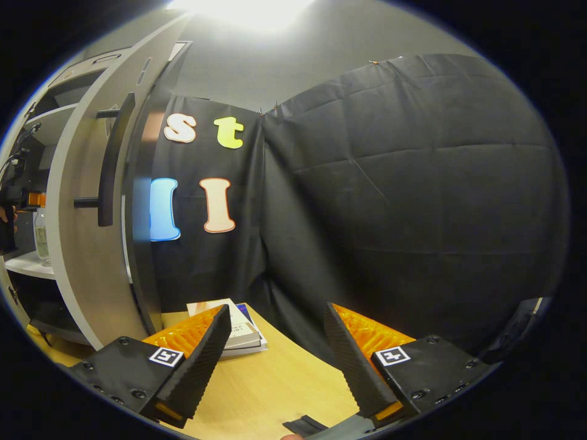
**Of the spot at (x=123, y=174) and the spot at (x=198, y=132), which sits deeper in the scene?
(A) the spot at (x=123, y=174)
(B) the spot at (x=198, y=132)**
B

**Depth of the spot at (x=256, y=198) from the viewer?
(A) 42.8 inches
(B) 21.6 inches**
A

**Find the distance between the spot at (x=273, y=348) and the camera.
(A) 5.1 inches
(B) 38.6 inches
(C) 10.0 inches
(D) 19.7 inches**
D

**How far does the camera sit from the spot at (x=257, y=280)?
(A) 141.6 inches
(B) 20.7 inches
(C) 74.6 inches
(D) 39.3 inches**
D

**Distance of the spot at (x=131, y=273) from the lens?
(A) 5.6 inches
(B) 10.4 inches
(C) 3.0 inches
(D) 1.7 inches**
B

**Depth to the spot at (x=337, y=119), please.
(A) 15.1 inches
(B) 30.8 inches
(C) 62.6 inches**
B

